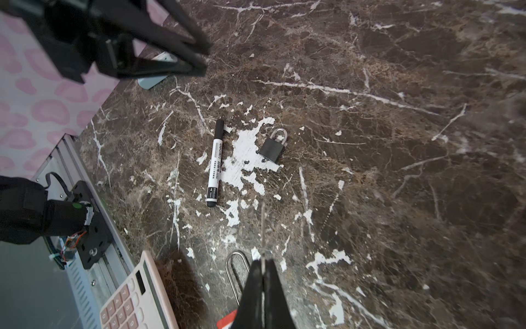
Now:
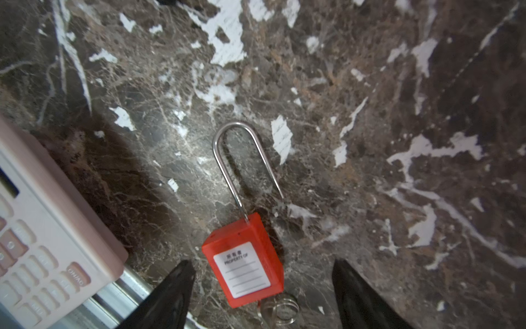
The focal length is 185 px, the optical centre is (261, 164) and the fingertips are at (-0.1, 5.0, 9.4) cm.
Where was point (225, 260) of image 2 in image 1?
out of view
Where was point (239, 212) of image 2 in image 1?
[237, 302]
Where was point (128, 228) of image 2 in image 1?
[183, 316]
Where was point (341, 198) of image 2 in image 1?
[288, 290]
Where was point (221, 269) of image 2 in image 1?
out of view
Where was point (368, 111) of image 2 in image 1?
[291, 242]
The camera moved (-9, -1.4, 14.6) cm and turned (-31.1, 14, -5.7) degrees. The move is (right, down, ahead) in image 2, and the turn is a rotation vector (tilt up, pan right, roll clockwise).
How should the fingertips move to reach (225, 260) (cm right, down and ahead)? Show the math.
In image 1: out of view, so can't triangulate
Depth by eye ≈ 11.6 cm
Right of the camera ≈ -2.3 cm
Down from the camera ≈ 5.6 cm
Offset = (right, down, depth) - fingertips = (-2.3, 5.6, 11.6) - (-0.1, 5.0, 9.4) = (-2.2, 0.6, 2.2) cm
Between the fingers? no
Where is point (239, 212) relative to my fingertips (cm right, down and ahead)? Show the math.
In image 1: (237, 302)
Lens distortion: small
With the camera's turn undone = (237, 302) rotated by (31.1, -14, 5.7) degrees = (190, 181)
Disparity in x = 190 - 239 = -49 px
Pixels from centre = 190 - 261 = -71 px
Depth = (focal length * move right - pixels from centre * move ahead) / disparity = (185 * (-9) - (-71) * 14.6) / (-49) = (-1665 - (-1036.6)) / (-49) = -628.4 / (-49) = 12.8 cm
Right of the camera ≈ -1.5 cm
Down from the camera ≈ 3.1 cm
Offset = (right, down, depth) - fingertips = (-1.5, 3.1, 12.8) - (-0.1, 5.0, 9.4) = (-1.4, -1.9, 3.4) cm
Between the fingers? no
